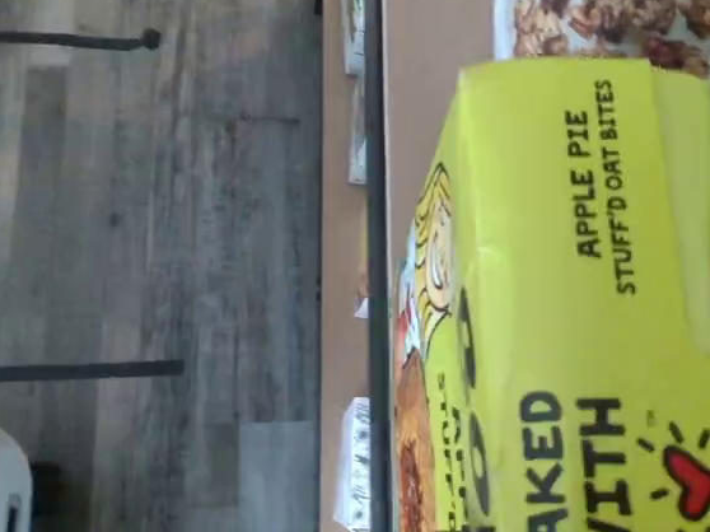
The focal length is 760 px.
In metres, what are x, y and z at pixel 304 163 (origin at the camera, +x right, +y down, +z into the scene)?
(-0.071, -0.145, 1.089)

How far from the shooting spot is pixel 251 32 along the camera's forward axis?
3.741ft

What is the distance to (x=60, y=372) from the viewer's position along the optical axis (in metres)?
0.980

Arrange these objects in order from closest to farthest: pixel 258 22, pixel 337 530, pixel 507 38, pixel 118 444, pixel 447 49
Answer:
pixel 507 38 → pixel 447 49 → pixel 337 530 → pixel 118 444 → pixel 258 22

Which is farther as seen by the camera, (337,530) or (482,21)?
(337,530)

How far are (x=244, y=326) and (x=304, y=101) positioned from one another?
34.1 cm

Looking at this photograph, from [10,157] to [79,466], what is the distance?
0.422 meters

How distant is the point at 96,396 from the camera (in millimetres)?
975

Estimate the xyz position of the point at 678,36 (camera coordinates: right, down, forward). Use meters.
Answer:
(0.095, -0.067, 0.223)

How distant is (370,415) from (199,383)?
698 mm

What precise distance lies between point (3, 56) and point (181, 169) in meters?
0.297

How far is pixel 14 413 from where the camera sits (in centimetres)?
96.2

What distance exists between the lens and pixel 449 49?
0.318 metres

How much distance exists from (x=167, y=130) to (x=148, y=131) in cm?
2.6

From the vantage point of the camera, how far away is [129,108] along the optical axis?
1088mm

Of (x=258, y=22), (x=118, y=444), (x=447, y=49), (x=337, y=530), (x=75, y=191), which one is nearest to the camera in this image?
(x=447, y=49)

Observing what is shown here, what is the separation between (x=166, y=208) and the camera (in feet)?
3.451

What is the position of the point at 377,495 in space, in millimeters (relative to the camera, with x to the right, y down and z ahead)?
(9, 93, 312)

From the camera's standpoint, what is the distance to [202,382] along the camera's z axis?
99.0cm

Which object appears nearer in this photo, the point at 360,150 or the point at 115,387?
the point at 360,150

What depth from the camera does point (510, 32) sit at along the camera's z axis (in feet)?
0.959

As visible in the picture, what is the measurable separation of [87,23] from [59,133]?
17.4 cm

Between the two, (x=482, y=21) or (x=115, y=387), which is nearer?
(x=482, y=21)
